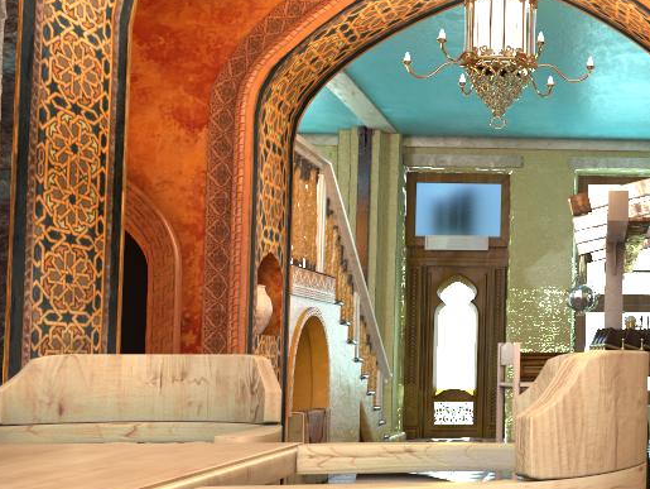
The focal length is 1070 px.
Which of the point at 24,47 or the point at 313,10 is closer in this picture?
the point at 24,47

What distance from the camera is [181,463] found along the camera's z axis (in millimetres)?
1747

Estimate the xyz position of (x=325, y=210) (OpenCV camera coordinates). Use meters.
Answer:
(0.00, -0.33, 11.13)

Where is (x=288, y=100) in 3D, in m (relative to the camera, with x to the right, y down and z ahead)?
(-0.28, -1.15, 9.38)

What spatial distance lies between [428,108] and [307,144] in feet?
15.2

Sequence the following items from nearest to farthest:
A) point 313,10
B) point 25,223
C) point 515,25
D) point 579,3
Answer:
point 25,223 → point 515,25 → point 313,10 → point 579,3

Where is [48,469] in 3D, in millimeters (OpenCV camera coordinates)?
(-364, 319, 1704)

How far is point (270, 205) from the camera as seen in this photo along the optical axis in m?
9.16

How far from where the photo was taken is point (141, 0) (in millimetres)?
8995

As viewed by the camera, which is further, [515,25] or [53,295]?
[515,25]

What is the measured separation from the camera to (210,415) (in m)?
2.84

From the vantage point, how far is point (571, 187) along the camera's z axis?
15.8 meters

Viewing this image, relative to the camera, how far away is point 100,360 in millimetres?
2909

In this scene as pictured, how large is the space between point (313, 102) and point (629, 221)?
663cm

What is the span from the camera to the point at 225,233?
864 centimetres

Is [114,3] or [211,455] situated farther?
[114,3]

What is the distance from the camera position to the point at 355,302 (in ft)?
41.1

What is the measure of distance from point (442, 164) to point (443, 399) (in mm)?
3450

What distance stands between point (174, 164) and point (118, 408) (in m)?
6.02

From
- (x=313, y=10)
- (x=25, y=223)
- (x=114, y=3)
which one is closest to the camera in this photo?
(x=25, y=223)

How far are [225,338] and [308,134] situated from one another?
845cm

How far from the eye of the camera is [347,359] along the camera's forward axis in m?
11.8

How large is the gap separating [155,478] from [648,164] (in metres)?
14.8
